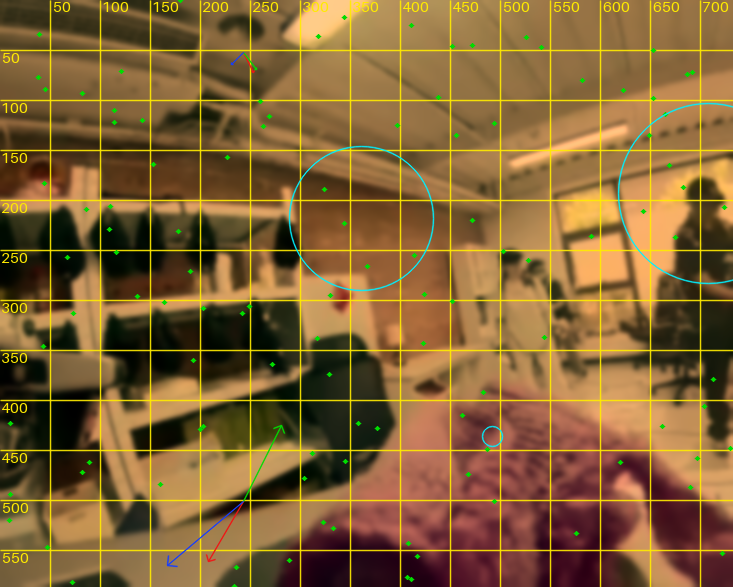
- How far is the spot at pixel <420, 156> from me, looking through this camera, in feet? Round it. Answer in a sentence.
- From the lens, the spot at pixel <420, 156> is about 13 ft away.
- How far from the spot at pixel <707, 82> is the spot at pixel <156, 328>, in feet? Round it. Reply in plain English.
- Straight-line distance, the spot at pixel <156, 328> to the spot at pixel <707, 82>: 14 ft.
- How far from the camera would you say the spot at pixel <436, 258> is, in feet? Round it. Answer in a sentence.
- From the lens, the spot at pixel <436, 258> is about 14 ft away.
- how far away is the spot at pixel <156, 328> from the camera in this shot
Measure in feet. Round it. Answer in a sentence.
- In camera coordinates, the spot at pixel <156, 328> has a depth of 5 ft.
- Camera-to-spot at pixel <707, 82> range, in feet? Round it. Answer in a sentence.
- The spot at pixel <707, 82> is at a depth of 6 ft.
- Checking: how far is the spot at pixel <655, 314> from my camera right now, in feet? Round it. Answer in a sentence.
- Seen from the camera, the spot at pixel <655, 314> lies at a depth of 12 ft.
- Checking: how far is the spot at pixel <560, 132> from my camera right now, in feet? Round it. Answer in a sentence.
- In this image, the depth of the spot at pixel <560, 132> is roughly 11 ft.
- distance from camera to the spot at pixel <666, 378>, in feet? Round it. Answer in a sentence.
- The depth at the spot at pixel <666, 378> is 9 ft.
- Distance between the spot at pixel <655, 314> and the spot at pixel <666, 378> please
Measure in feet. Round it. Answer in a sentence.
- The 3D distance between the spot at pixel <655, 314> and the spot at pixel <666, 378> comes to 4 ft.
